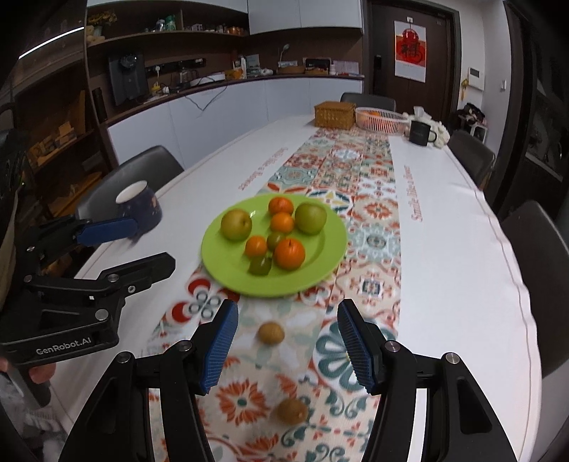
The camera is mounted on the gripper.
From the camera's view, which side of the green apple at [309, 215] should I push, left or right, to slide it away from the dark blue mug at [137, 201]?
left
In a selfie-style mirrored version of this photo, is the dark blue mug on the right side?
yes
